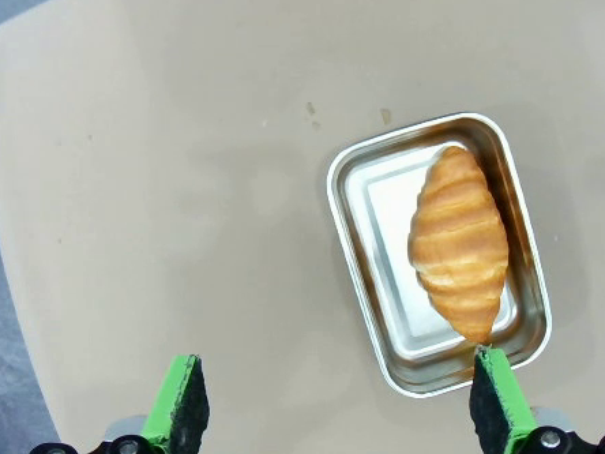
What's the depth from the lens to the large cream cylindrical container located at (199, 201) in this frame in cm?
not in frame
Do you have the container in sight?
yes
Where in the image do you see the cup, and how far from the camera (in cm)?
cup not visible
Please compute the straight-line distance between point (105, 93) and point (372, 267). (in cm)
26.4 cm
